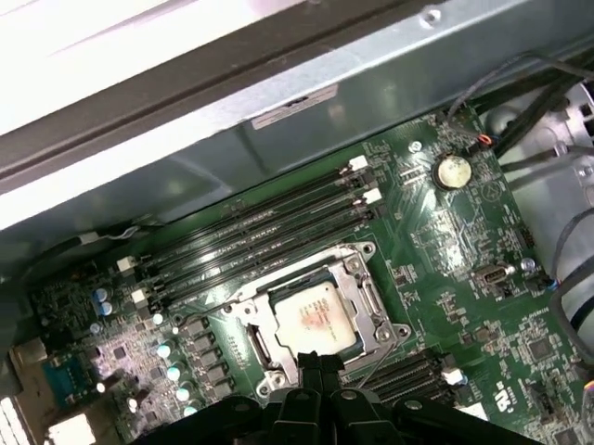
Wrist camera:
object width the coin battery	2.3 cm
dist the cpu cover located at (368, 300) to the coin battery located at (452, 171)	9.3 cm
